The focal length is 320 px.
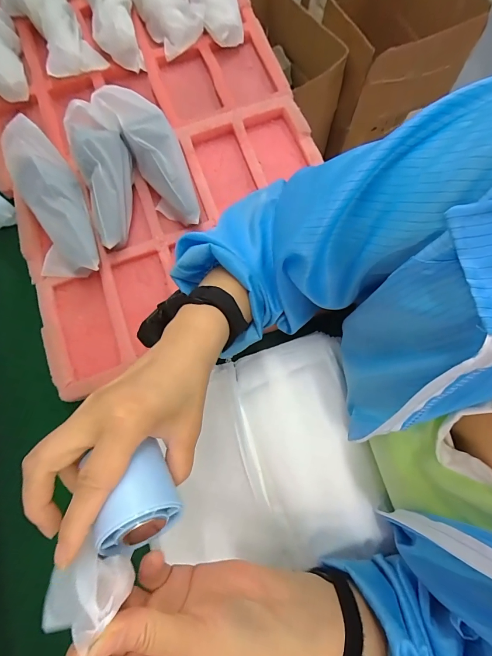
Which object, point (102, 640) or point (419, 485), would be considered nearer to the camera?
point (102, 640)

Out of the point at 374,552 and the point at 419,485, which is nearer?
the point at 419,485

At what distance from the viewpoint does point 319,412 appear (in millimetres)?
375

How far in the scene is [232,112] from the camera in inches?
20.52

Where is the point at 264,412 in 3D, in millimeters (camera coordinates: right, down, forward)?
(23, 109, 387)

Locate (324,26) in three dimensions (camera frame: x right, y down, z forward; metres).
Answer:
(0.215, -0.810, 0.986)

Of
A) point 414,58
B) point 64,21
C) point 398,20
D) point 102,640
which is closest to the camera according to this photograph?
point 102,640

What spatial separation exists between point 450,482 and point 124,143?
523mm

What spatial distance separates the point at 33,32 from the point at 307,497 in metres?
0.814

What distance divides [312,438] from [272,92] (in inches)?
20.71

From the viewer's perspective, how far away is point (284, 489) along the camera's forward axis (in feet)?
1.151

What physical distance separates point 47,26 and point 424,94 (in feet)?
3.471

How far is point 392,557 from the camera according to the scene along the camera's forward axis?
0.297m

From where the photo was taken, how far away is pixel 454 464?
0.759ft

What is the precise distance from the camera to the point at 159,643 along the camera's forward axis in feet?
0.511

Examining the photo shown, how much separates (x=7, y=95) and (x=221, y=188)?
13.63 inches

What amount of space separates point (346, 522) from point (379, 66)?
3.595ft

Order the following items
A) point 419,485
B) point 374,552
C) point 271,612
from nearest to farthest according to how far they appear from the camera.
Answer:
point 271,612
point 419,485
point 374,552

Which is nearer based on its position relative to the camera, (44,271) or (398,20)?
(44,271)

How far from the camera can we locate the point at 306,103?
0.987m

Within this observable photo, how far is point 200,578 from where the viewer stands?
202mm

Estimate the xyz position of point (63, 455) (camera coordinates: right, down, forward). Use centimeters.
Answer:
(-10.8, 7.8, 18.6)

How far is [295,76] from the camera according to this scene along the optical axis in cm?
116.2
